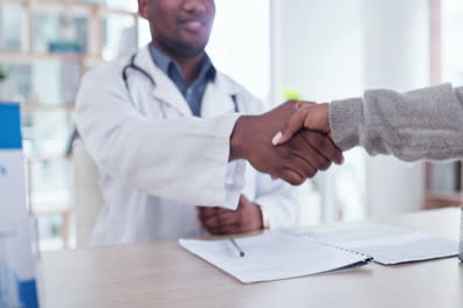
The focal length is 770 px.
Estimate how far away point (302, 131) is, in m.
1.219
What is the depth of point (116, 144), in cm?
128.8
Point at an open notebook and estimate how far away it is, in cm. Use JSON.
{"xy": [275, 257], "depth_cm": 104.1}
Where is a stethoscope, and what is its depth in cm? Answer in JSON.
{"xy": [153, 82], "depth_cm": 143.7}
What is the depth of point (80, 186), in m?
1.438
